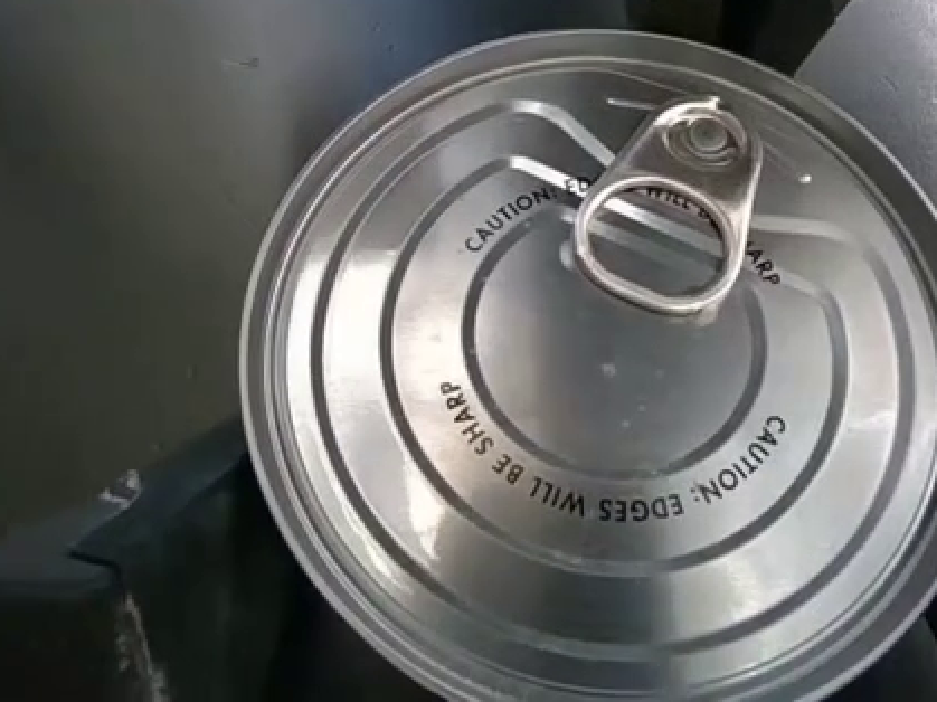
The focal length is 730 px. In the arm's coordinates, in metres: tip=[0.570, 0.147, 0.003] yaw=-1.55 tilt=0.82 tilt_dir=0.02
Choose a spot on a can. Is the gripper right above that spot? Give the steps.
Can: pixel (620, 387)
Spot straight below the gripper: (611, 421)
Error right in the image ≈ -0.001 m
Error up in the image ≈ -0.005 m, ignoring height (the point only appears above the landing spot because of the viewpoint)
Image right, in the arm's axes = (cos(yaw), sin(yaw)) = (cos(-1.55), sin(-1.55)) = (0.021, -1.000)
Image up, in the arm's axes = (-sin(yaw), cos(yaw)) = (1.000, 0.021)
Move = error right × image right + error up × image up = -0.001 × (0.021, -1.000) + (-0.005) × (1.000, 0.021) = (-0.005, 0.001) m
Goal = tip + move = (0.570, 0.147) + (-0.005, 0.001) = (0.565, 0.148) m
Length of the move = √((-0.005)² + 0.001²) = 0.005 m
Lined up (within 0.02 m)? 0.005 < 0.02, so yes
